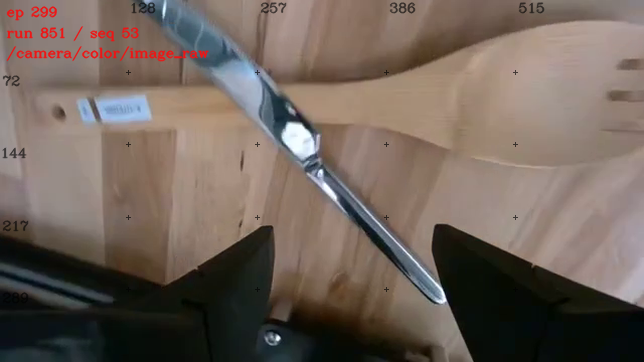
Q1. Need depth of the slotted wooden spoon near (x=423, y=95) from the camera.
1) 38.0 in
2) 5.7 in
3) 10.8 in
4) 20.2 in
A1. 2

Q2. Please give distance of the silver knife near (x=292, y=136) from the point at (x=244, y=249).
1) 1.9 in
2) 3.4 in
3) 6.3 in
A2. 2

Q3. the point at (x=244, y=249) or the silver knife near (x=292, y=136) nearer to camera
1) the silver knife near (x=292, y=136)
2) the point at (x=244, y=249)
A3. 2

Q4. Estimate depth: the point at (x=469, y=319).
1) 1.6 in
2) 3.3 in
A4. 2

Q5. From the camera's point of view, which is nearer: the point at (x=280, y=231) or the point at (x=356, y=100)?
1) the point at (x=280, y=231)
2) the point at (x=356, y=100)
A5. 2

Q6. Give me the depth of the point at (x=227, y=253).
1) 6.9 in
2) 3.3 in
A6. 2

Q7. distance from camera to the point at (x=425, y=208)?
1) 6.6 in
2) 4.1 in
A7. 1

